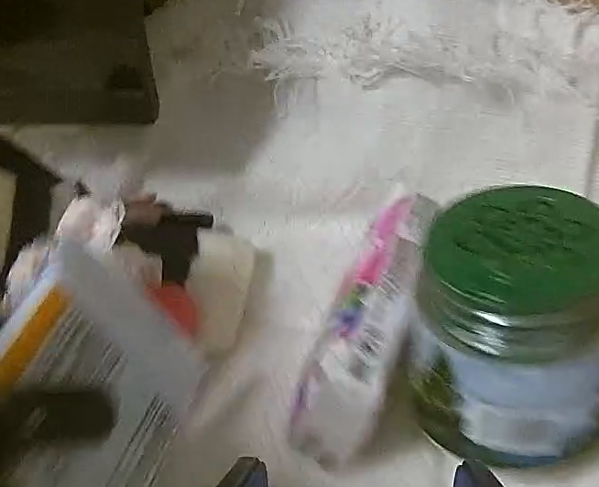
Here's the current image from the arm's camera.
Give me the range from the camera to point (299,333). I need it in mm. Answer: 292 mm
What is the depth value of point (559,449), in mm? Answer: 188 mm
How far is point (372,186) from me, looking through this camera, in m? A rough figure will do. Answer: 0.30 m
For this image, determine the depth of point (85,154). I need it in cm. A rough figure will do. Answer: 38 cm
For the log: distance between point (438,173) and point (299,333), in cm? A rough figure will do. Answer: 9 cm
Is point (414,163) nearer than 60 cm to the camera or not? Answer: yes
